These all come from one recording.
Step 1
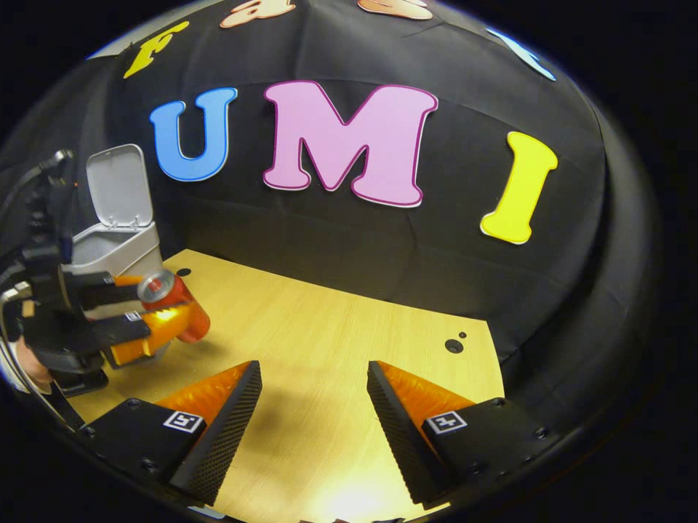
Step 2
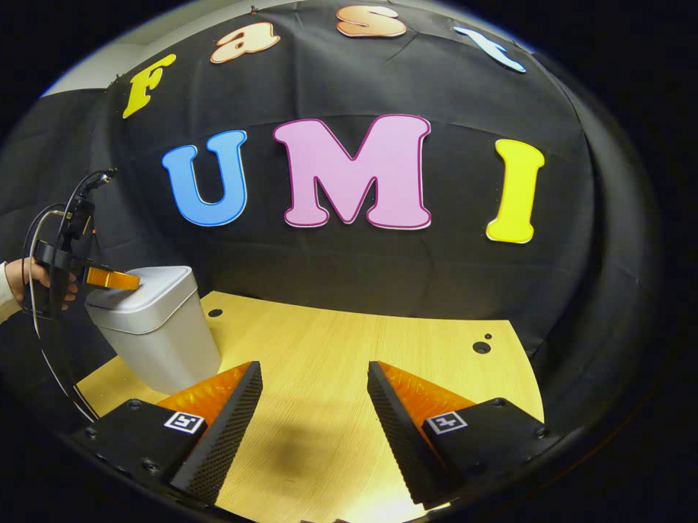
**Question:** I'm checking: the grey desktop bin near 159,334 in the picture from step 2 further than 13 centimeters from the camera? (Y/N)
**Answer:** Y

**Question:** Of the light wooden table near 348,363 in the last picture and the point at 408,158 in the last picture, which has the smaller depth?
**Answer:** The point at 408,158 in the last picture

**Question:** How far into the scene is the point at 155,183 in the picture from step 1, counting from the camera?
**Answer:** 52.4 centimeters

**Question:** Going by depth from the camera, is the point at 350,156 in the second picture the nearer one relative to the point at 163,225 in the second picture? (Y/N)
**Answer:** Y

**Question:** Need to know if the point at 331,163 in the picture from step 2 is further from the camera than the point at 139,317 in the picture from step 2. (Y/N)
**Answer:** Y

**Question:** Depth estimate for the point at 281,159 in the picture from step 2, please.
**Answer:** 48.8 centimeters

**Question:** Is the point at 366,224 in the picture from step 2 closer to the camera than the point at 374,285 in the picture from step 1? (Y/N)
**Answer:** Y

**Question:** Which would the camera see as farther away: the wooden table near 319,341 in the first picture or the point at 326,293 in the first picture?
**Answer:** The point at 326,293 in the first picture

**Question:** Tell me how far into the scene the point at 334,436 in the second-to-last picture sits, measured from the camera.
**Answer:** 29.5 centimeters

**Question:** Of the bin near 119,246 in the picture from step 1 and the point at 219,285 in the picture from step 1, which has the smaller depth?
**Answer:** The bin near 119,246 in the picture from step 1

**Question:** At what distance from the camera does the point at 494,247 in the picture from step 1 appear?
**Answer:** 48.0 centimeters

